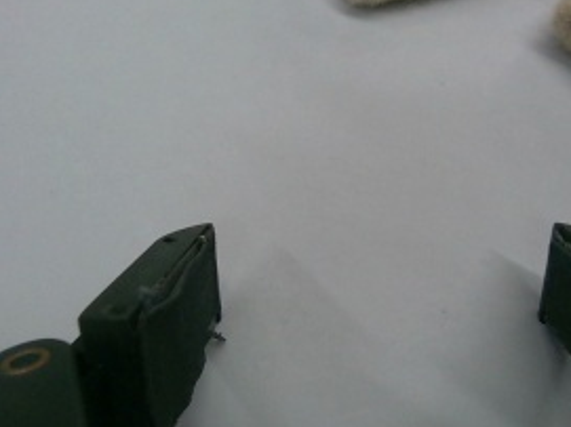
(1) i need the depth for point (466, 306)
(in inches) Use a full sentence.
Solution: Relative to the camera, point (466, 306) sits at a depth of 4.1 inches.
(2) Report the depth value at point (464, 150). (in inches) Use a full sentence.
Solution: Point (464, 150) is at a depth of 4.9 inches.
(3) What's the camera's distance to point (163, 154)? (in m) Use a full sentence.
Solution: From where the picture was taken, point (163, 154) is about 0.136 meters away.
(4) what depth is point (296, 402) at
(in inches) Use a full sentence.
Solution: Point (296, 402) sits 3.9 inches from the camera.
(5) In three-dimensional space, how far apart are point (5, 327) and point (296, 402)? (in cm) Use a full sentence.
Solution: Measured point to point, point (5, 327) and point (296, 402) are 7.1 centimeters apart.
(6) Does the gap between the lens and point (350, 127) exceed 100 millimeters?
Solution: yes
